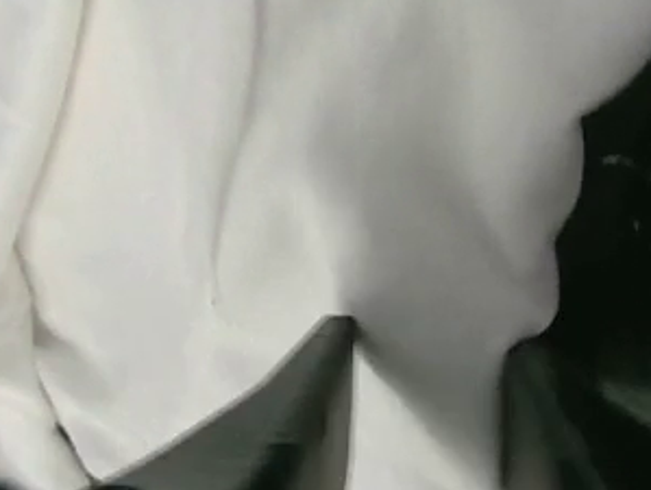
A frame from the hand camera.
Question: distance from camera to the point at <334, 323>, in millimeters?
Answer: Approx. 139 millimeters

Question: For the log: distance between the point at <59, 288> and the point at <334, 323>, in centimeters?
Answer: Approx. 11.5 centimeters

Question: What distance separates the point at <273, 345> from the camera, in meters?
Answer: Approx. 0.172 meters

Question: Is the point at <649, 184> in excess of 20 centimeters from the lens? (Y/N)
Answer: N

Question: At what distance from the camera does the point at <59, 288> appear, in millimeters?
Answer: Approx. 230 millimeters

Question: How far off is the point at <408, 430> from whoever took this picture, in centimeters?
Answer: Approx. 15.1 centimeters

